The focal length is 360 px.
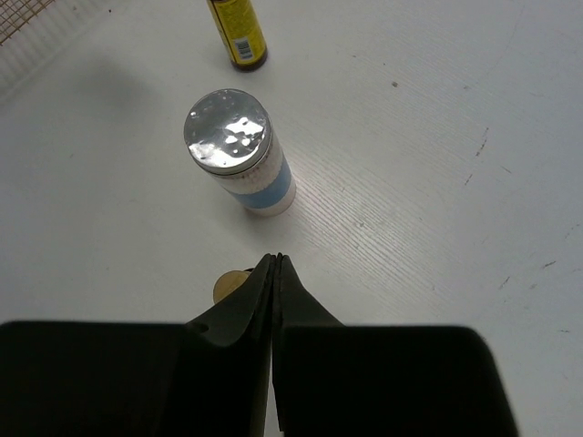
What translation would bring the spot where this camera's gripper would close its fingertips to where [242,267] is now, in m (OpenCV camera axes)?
(-0.044, 0.028, 0.219)

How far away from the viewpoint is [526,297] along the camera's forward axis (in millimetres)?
330

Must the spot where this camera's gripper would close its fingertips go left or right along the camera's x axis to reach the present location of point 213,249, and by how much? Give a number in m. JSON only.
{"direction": "left", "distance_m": 0.076}

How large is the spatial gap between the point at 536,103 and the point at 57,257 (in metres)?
0.539

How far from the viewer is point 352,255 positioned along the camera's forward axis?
356 millimetres

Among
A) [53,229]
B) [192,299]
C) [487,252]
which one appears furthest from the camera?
[53,229]

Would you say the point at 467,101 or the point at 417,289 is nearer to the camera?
the point at 417,289

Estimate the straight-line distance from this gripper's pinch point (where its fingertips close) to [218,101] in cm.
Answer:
13.9

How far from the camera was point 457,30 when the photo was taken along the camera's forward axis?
1.263ft

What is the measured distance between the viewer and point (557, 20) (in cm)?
37.3

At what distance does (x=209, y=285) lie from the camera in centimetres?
36.9

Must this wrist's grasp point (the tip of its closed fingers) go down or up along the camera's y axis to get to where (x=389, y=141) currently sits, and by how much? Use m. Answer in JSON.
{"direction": "up", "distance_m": 0.103}

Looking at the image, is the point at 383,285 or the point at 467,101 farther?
the point at 467,101

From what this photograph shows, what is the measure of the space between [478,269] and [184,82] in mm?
378

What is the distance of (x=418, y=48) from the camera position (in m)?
0.387

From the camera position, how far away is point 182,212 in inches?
15.23

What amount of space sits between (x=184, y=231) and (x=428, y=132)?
0.911 feet

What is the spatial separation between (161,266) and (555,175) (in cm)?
40.9

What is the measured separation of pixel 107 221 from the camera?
39.6 centimetres

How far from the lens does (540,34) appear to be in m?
0.373

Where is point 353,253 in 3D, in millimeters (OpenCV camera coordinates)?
(62, 30, 357)

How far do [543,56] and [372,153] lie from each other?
0.674ft

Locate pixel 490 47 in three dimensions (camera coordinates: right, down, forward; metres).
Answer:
(0.213, -0.188, 0.377)

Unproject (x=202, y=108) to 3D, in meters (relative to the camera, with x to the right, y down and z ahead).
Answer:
(-0.060, -0.077, 0.238)

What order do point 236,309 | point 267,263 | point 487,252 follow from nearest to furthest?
point 236,309, point 267,263, point 487,252

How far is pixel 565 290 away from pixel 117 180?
1.546 ft

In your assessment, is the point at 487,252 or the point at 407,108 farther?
the point at 407,108
